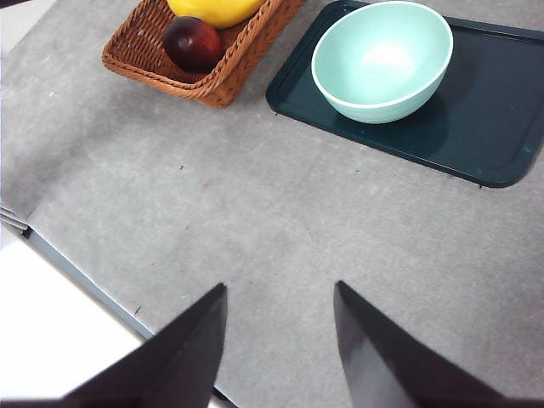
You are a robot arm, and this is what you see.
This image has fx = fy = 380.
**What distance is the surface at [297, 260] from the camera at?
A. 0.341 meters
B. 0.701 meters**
A. 0.341 meters

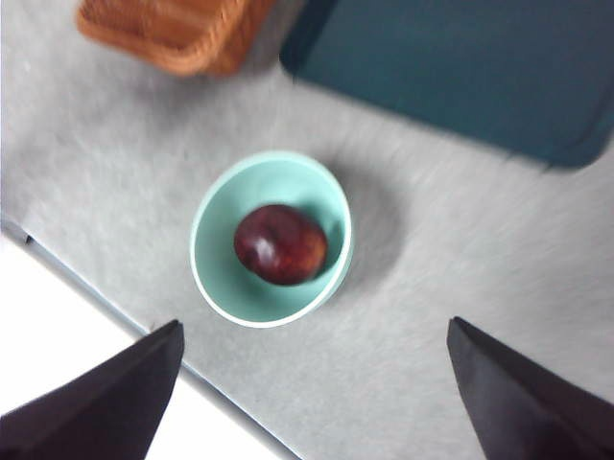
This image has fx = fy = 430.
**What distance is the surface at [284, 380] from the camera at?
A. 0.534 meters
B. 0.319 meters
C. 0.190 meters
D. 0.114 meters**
B. 0.319 meters

